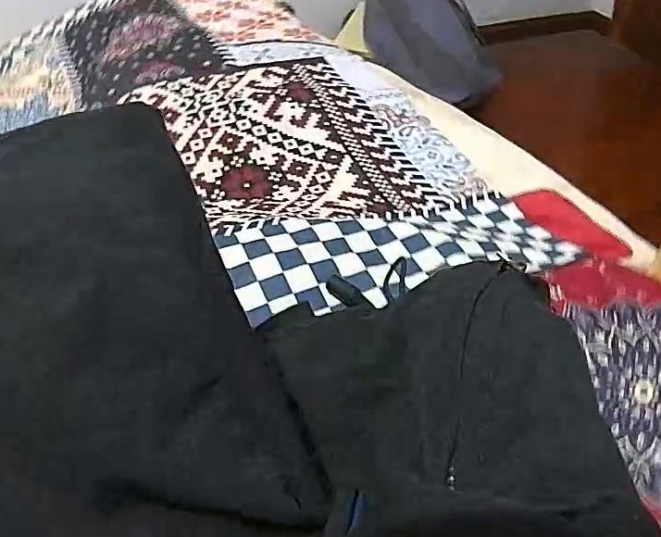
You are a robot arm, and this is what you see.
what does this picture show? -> A black fabric item with a zip lying on a multicolored patchwork cover in a room with a dark reddish-brown floor.
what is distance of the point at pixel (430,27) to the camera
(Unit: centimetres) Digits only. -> 129.2
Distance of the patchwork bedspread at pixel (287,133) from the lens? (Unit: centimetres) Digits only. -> 45.1
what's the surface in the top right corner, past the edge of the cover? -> dark reddish-brown floor
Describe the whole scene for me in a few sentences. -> A black fabric item, which looks like clothing with a zip and a cord toggle, is spread across a bed or similar surface. Under it is a colorful patchwork cover mixing checks, geometric prints and red patches. A dark reddish-brown floor and a grey item are visible toward the top right.
